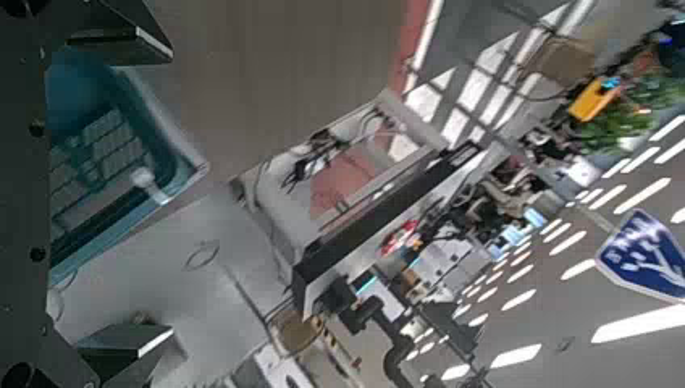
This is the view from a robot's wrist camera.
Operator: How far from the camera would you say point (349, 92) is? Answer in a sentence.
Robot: Point (349, 92) sits about 0.71m away.
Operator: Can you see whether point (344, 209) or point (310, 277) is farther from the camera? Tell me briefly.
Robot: Point (344, 209), I'd say.
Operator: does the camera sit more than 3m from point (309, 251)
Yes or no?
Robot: no
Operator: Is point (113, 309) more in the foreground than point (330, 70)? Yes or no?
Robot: no
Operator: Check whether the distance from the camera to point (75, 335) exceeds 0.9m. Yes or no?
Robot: yes
